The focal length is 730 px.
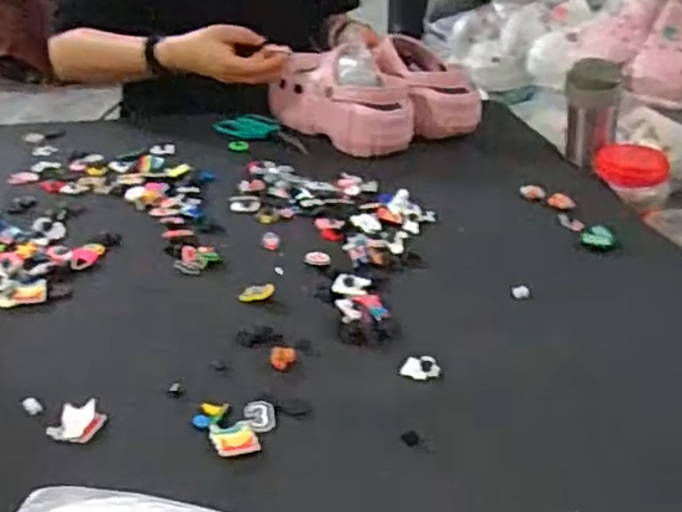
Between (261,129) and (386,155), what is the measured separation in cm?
17.0

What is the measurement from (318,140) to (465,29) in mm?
672

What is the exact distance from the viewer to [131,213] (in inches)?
31.22

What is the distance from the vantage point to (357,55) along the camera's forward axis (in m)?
0.990

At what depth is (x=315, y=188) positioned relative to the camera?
85.1 centimetres

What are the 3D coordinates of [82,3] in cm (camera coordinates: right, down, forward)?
(-56.1, -54.7, 158.1)

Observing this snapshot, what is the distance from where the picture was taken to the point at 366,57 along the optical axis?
0.992 metres

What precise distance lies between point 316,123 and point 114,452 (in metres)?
0.595

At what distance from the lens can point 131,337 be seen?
60.7 centimetres

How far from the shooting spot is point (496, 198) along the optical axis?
847 millimetres

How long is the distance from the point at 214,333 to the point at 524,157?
0.510 meters

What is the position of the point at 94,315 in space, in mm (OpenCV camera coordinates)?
(-213, 52, 629)

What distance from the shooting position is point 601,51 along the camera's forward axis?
3.908ft

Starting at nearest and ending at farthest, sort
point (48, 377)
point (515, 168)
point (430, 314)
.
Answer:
point (48, 377), point (430, 314), point (515, 168)

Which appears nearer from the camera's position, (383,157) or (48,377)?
(48,377)

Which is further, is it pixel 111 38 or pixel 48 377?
pixel 111 38

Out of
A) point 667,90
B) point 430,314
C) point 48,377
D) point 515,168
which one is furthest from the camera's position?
point 667,90

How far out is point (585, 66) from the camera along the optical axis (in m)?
0.938

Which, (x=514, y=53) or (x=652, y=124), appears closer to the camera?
(x=652, y=124)

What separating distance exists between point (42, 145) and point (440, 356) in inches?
24.57

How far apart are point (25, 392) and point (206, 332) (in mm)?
149

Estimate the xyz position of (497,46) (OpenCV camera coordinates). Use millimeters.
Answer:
(314, -421, 1469)

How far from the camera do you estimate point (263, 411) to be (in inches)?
21.12
